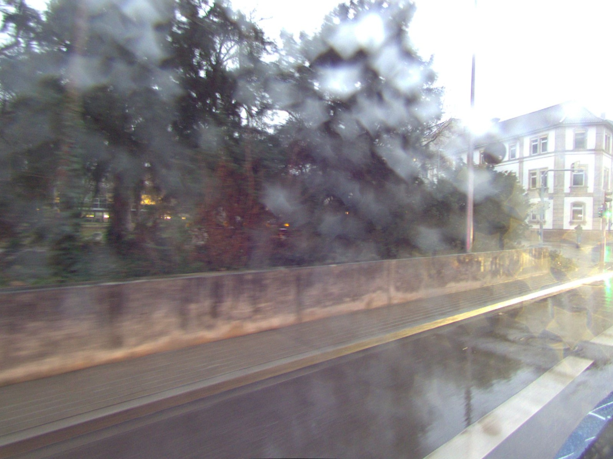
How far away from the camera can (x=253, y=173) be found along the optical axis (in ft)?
23.8

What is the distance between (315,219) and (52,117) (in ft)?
17.4

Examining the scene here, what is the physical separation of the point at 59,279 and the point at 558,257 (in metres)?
14.0

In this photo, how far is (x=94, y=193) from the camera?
11.4 meters

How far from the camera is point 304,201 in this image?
310 inches

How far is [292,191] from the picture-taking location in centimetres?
762

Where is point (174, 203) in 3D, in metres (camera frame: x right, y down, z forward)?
(-2.56, -0.48, 7.30)

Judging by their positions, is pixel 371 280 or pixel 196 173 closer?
pixel 371 280

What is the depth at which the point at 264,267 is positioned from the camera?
711cm

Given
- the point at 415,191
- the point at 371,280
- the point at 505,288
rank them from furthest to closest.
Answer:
the point at 415,191 → the point at 505,288 → the point at 371,280

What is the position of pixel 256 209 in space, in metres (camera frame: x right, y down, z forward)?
(-0.92, -0.36, 6.88)

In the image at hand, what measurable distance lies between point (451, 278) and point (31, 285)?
762cm

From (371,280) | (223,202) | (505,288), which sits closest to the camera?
(371,280)

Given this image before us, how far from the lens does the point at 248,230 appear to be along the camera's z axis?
21.9 feet

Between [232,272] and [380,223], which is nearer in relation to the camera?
[232,272]

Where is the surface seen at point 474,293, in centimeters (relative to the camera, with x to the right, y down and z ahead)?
(361, 134, 833)

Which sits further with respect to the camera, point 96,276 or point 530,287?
point 530,287

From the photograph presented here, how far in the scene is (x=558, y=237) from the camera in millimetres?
41988

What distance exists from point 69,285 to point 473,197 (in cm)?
1142

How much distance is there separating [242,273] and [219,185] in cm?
156

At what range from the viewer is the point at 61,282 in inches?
235

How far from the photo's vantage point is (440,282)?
7909 mm

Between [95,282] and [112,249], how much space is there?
14.7ft
